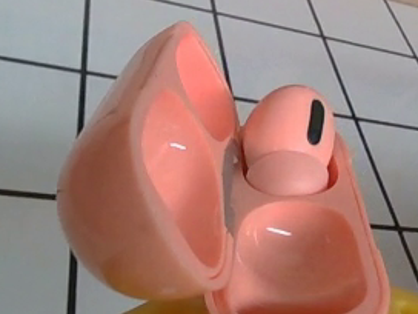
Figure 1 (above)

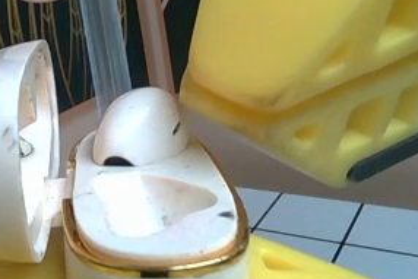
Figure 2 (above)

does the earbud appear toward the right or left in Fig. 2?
Left
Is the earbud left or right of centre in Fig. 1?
Right
